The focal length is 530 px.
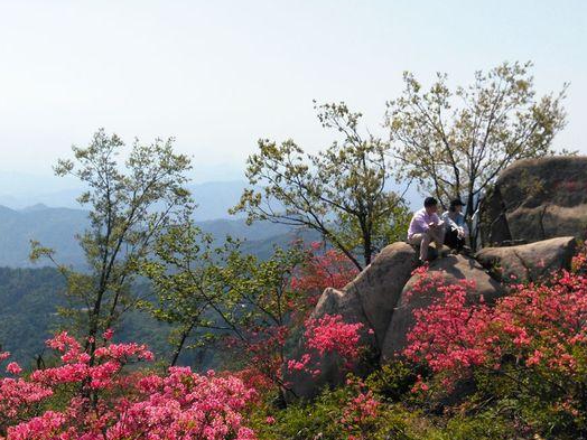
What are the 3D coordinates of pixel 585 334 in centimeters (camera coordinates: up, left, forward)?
(-236, -604, 1027)

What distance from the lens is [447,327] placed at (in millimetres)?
11767

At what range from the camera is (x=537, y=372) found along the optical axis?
9.86 m

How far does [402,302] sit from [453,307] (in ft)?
8.41

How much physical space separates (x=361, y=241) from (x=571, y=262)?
11.7 meters

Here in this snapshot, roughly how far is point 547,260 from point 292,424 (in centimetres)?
815

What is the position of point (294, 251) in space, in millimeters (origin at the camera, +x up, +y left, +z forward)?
(-1231, -64, 20477)

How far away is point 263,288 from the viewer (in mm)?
18650

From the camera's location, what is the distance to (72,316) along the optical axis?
3058cm

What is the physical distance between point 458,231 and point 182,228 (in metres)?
11.8

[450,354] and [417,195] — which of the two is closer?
[450,354]

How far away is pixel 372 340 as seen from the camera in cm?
1497

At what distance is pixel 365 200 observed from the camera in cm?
2194

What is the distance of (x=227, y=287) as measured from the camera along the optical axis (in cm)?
1944

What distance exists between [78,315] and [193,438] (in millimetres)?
28179

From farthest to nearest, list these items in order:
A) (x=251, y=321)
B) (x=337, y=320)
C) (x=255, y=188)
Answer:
(x=255, y=188) → (x=251, y=321) → (x=337, y=320)

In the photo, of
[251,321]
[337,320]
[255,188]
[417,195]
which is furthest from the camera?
[417,195]

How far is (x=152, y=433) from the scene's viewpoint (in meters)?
5.36

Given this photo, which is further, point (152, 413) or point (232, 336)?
point (232, 336)

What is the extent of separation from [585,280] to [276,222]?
13.2 meters

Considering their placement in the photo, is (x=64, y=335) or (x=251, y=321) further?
(x=251, y=321)

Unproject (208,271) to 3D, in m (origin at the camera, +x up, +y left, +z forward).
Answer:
(-1.90, 2.99, 19.63)

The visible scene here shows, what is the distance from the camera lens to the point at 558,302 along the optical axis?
10.7m
